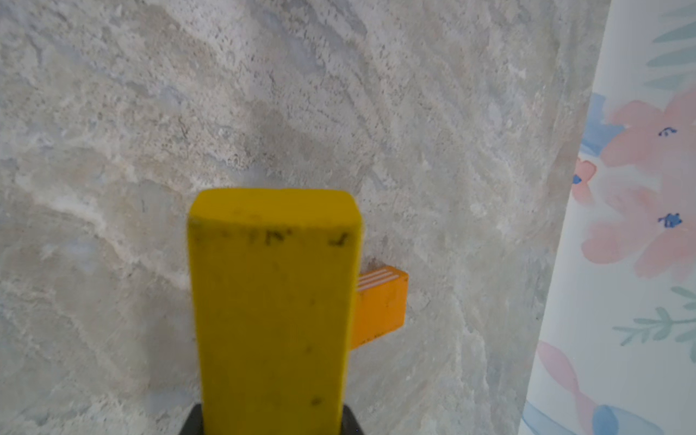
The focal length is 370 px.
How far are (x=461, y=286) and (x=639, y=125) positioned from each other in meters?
0.218

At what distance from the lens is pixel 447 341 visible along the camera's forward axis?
277mm

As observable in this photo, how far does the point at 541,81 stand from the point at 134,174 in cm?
27.3

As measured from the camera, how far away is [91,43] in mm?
90

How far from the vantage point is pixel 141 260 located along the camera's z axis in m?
0.113

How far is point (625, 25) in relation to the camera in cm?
35.8

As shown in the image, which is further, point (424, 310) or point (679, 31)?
point (679, 31)

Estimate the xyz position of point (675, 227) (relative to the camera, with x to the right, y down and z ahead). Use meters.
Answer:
(0.257, 0.007, 0.356)

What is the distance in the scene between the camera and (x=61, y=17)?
0.084 m

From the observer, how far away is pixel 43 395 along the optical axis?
10.0 cm

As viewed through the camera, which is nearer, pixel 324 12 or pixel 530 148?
pixel 324 12

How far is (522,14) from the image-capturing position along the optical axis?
24.6 cm

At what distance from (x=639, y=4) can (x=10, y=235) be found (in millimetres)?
451

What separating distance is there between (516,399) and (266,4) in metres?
0.413

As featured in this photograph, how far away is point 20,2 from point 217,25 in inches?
2.14

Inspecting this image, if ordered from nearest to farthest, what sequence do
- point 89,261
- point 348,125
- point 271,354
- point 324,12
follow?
point 271,354
point 89,261
point 324,12
point 348,125

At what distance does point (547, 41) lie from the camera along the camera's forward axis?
27.4 cm

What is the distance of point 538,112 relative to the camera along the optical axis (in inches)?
11.42

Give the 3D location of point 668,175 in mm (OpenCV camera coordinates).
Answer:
(252, -32, 355)

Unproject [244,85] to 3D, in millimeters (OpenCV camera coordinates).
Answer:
(-37, -44, 126)

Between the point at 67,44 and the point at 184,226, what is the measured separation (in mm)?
61

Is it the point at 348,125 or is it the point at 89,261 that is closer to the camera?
the point at 89,261

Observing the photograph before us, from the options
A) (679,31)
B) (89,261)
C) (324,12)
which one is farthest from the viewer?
(679,31)
